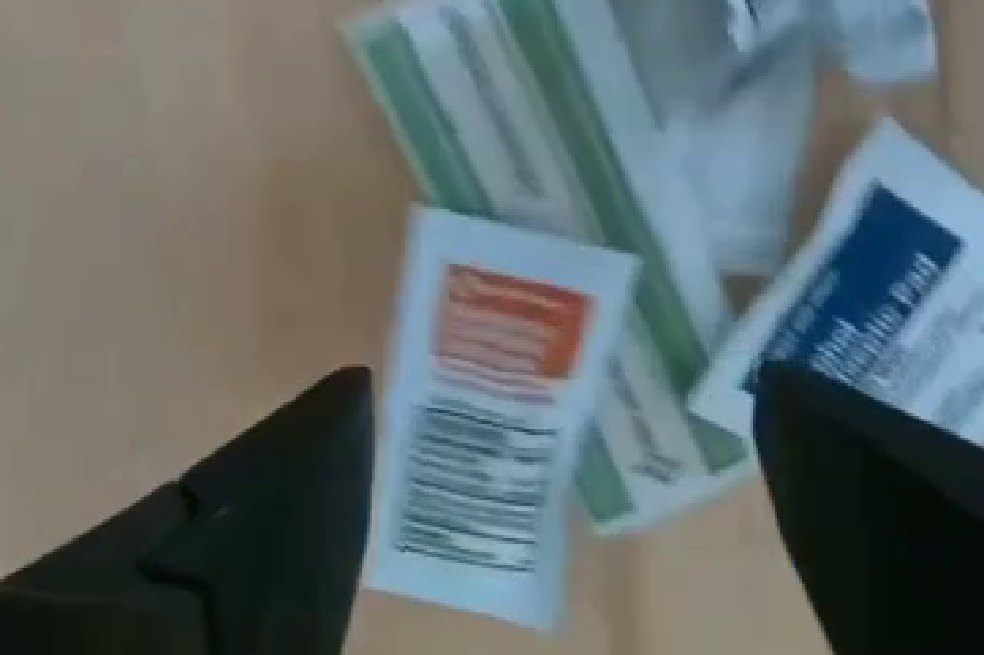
<question>Reading this image like a line of English text, which would you reach first, the blue-printed packet at column 925, row 300 or the orange-print packet at column 509, row 324?</question>
<answer>the orange-print packet</answer>
<question>Would a small move of the gripper to the camera's right take it farther from the blue-printed packet at column 925, row 300?</question>
<answer>no</answer>
